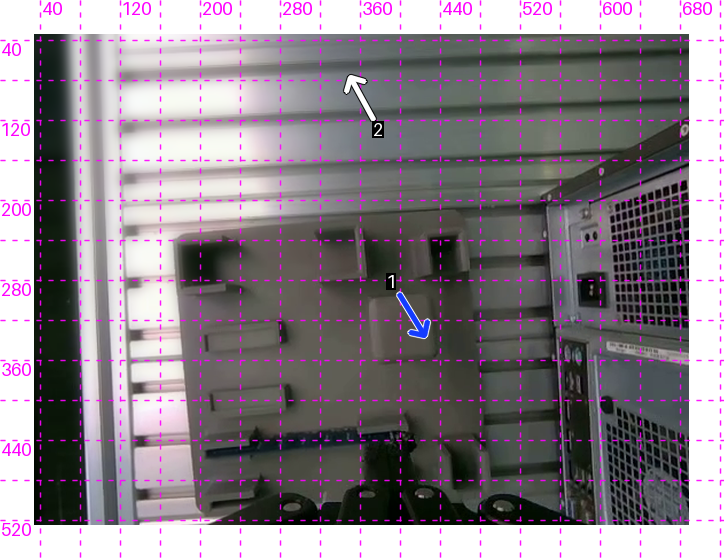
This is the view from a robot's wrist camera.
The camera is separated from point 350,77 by 35 centimeters.
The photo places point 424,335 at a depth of 20 centimeters.
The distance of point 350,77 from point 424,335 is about 24 centimeters.
